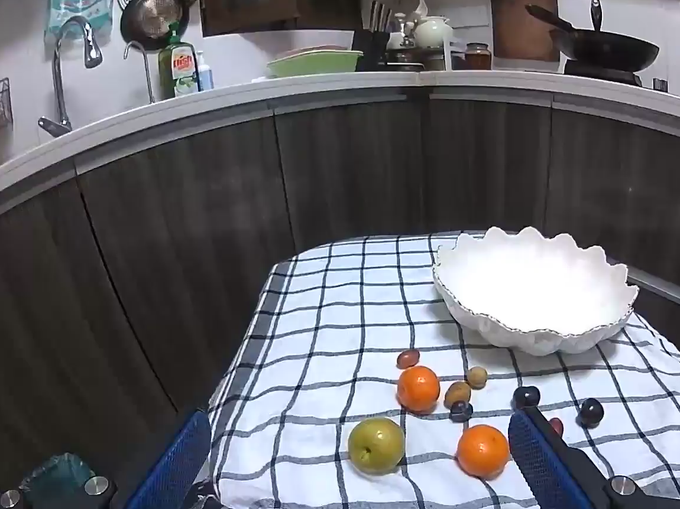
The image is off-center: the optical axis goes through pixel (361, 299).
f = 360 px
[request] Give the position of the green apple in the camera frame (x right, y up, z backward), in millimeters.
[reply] (13, -110, -274)
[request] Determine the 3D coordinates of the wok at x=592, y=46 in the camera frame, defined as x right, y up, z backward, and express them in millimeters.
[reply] (574, 639, -581)
